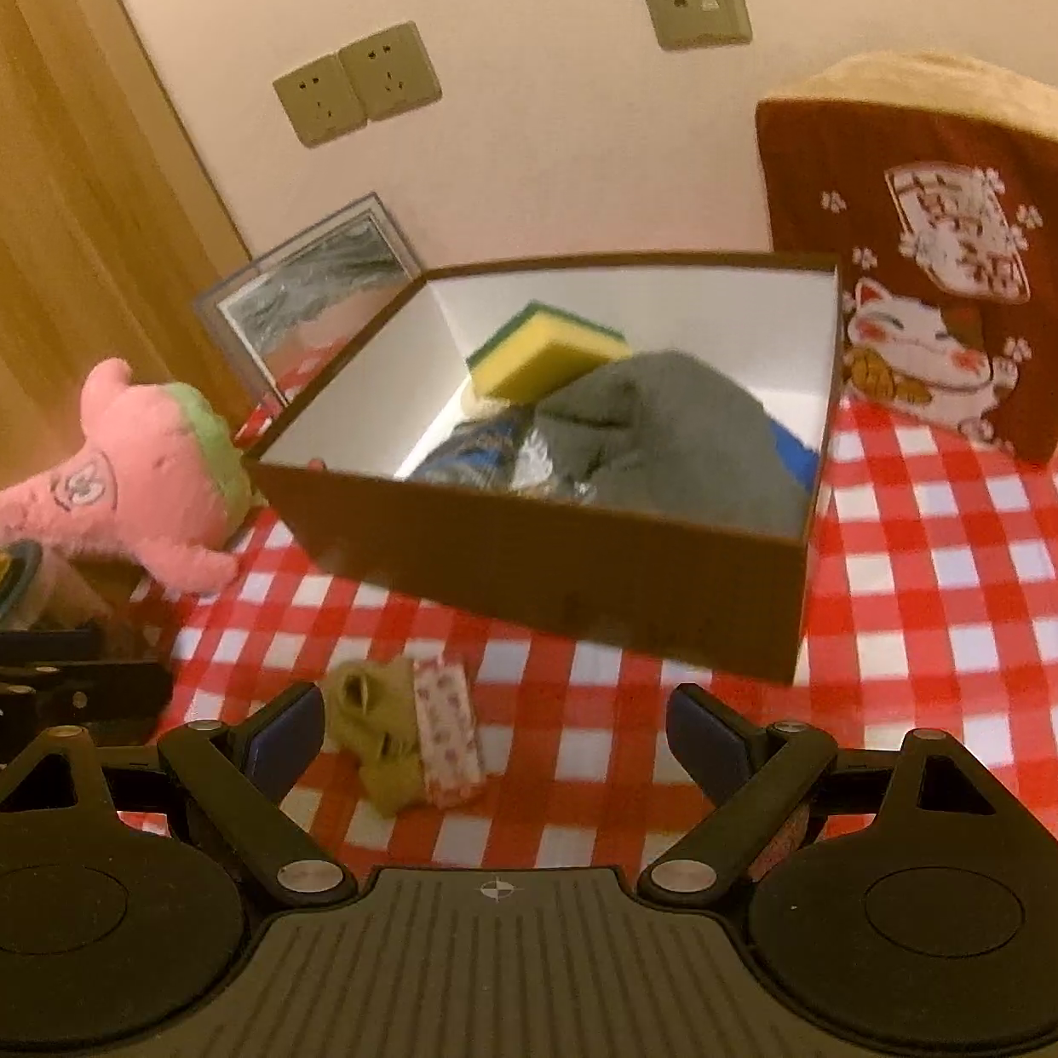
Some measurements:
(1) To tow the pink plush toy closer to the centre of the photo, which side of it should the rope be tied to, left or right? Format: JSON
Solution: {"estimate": "right"}
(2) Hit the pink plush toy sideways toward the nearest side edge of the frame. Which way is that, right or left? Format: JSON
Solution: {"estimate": "left"}
